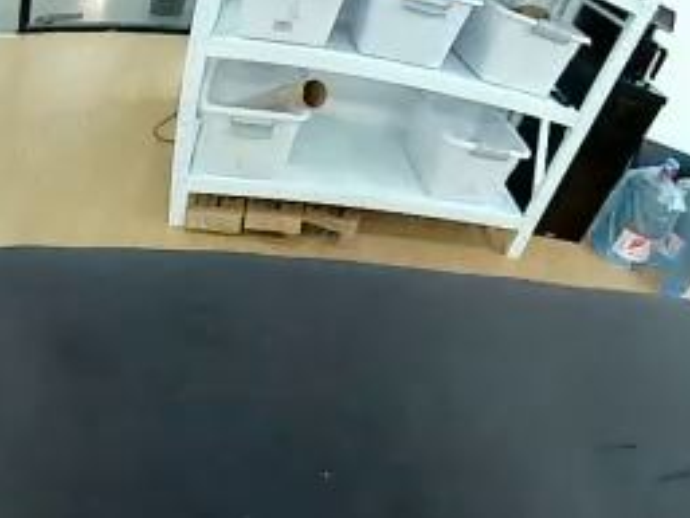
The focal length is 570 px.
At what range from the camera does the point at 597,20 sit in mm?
1625

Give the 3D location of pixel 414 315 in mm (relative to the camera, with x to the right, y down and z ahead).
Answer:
(53, 43, 427)

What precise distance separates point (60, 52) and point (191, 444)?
2.846 meters

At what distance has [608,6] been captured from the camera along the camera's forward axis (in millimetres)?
1626

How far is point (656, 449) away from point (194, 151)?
143.1cm

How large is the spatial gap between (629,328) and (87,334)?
0.464 m

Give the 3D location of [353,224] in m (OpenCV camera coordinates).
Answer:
(0.022, -0.104, 1.695)

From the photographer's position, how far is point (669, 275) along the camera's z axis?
1943mm

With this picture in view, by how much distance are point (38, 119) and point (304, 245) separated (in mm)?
1268

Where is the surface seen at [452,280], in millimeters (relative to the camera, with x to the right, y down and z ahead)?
(91, 18, 474)

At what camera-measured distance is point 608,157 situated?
181.6 cm

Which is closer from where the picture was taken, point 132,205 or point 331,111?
point 132,205

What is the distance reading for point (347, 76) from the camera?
73.25 inches

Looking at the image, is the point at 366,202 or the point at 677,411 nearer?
the point at 677,411

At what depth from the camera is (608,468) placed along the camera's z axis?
1.136ft

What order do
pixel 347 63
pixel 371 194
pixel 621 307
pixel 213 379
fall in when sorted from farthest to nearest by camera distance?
pixel 371 194, pixel 347 63, pixel 621 307, pixel 213 379

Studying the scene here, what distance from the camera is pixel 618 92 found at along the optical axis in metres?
1.673

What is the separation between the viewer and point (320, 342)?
0.383 meters

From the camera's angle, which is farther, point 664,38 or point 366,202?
point 664,38

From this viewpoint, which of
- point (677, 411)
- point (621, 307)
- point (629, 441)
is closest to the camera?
point (629, 441)

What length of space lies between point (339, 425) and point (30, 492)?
0.190 m

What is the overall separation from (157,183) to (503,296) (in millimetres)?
1517

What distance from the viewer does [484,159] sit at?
1.664m
